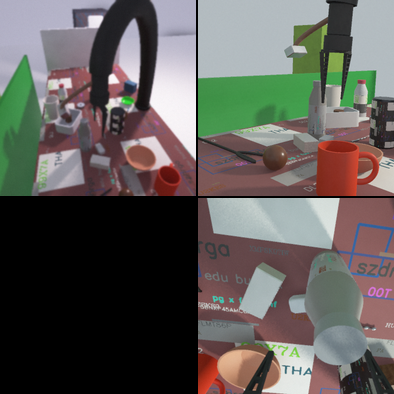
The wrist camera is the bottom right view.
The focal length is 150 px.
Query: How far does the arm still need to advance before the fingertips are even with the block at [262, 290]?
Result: 3.3 inches
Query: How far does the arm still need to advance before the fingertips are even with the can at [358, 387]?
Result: 0.5 inches
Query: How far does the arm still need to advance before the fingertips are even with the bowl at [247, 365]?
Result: 3.9 inches
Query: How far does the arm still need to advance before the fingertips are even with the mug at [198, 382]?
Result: 2.1 inches
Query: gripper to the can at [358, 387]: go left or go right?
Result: Right
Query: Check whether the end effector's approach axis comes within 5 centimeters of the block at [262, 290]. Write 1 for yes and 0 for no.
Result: 0
